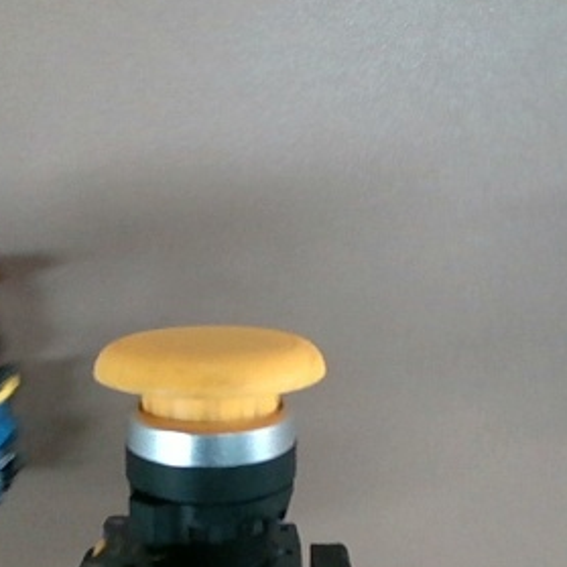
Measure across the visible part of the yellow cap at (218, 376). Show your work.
Physical size: about 3.9 cm
Endpoints: (96, 376), (322, 376)
Size in pixels = 322 - 96 = 226 px
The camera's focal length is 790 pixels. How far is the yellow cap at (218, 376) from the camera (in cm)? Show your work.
Depth = focal length * physical size / size in pixels = 790 * 3.9 / 226 = 13.6 cm
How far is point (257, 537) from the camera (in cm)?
13.4
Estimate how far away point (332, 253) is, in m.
0.26
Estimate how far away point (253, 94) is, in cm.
25.2
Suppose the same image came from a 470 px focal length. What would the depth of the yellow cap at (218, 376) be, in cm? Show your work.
Depth = focal length * physical size / size in pixels = 470 * 3.9 / 226 = 8.1 cm
